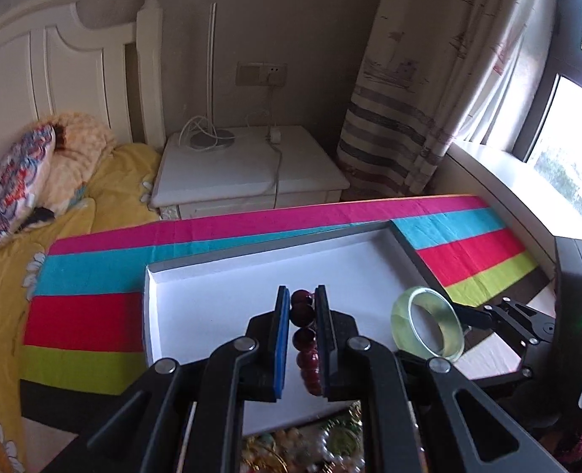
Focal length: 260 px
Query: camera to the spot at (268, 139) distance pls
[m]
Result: Maybe 0.818 m.
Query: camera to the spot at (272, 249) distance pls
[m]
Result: Maybe 0.276 m.
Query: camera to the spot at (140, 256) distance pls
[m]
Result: Maybe 0.271 m.
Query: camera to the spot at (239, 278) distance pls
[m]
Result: Maybe 0.268 m.
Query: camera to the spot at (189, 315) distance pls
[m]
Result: Maybe 0.230 m.
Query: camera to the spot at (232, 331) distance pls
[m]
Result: Maybe 0.226 m.
